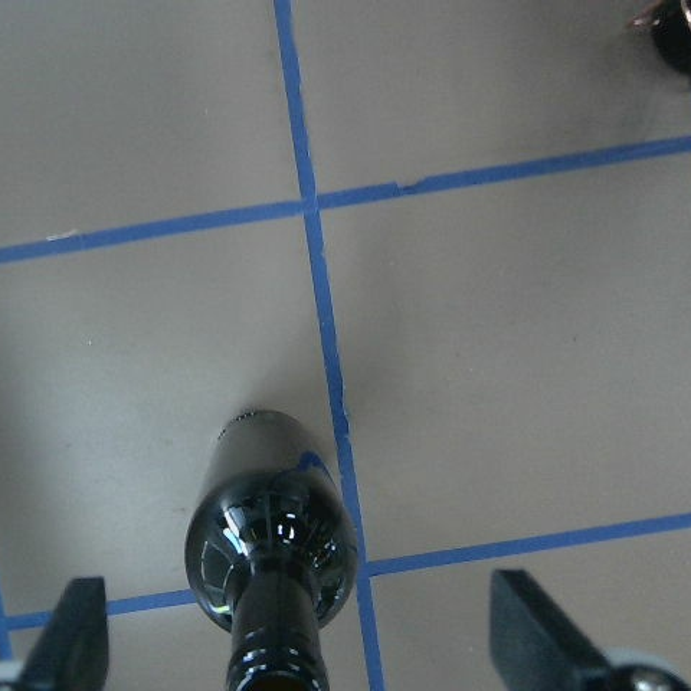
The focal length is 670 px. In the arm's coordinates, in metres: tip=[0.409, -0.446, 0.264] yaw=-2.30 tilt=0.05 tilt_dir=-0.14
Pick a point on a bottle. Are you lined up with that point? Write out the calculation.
Bottle: at (271, 526)
Spot straight below the gripper: (283, 477)
Offset right in the image ≈ -0.005 m
Offset up in the image ≈ -0.015 m
Image right, in the arm's axes = (cos(yaw), sin(yaw)) = (cos(-2.30), sin(-2.30)) = (-0.666, -0.746)
Image up, in the arm's axes = (-sin(yaw), cos(yaw)) = (0.746, -0.666)
Move = offset right × image right + offset up × image up = -0.005 × (-0.666, -0.746) + (-0.015) × (0.746, -0.666) = (-0.008, 0.014) m
New position = tip + move = (0.409, -0.446) + (-0.008, 0.014) = (0.401, -0.432) m
Distance to move = √((-0.008)² + 0.014²) = 0.016 m
Lined up (within 0.02 m)? 0.016 < 0.02, so yes
